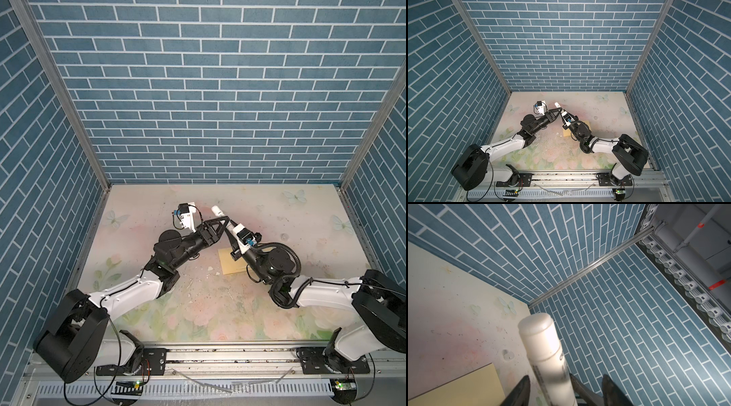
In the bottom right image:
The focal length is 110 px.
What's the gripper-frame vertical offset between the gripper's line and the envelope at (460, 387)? 0.162 metres down
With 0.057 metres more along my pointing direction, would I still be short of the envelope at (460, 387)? yep
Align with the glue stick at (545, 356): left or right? left
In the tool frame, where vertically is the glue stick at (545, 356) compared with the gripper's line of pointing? 0.035 metres up
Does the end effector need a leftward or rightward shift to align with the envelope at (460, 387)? left
